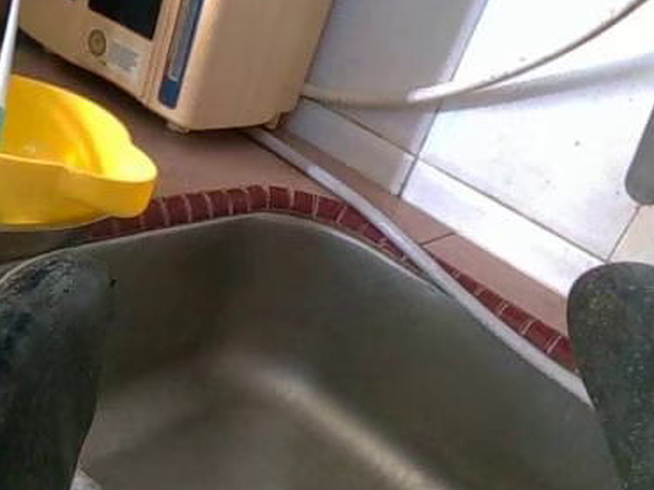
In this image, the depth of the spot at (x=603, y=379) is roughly 9.7 cm.
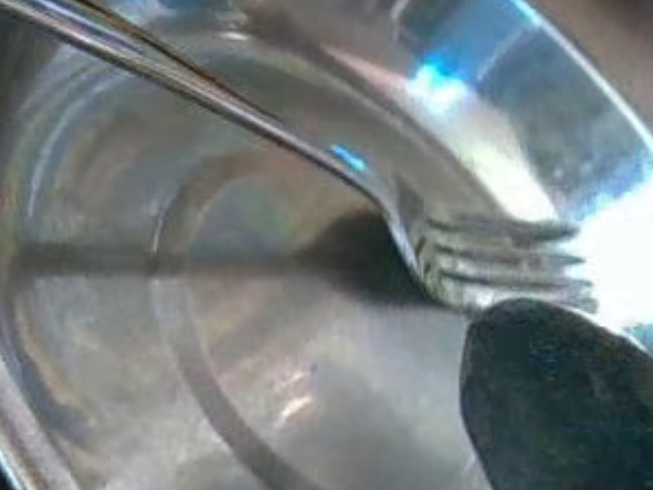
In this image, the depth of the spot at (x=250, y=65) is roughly 16.4 cm.
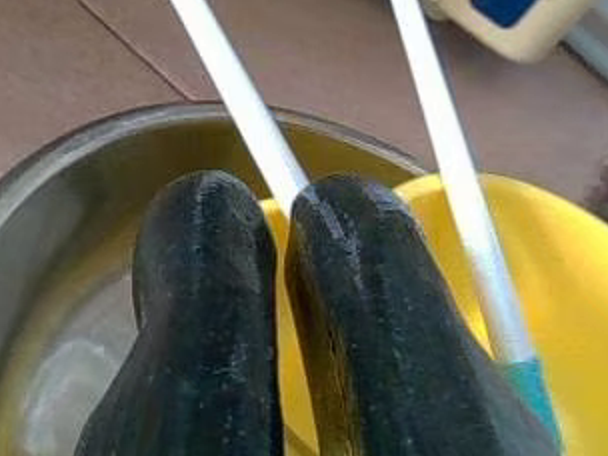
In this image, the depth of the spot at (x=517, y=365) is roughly 15.4 cm.
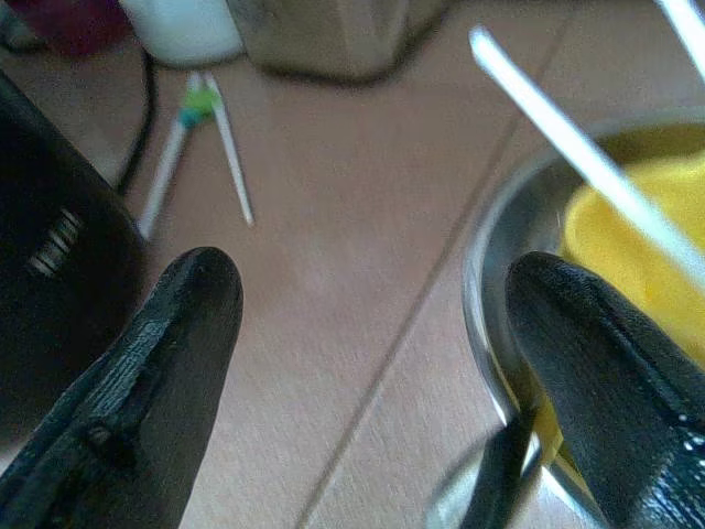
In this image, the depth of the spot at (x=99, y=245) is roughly 18.5 cm.
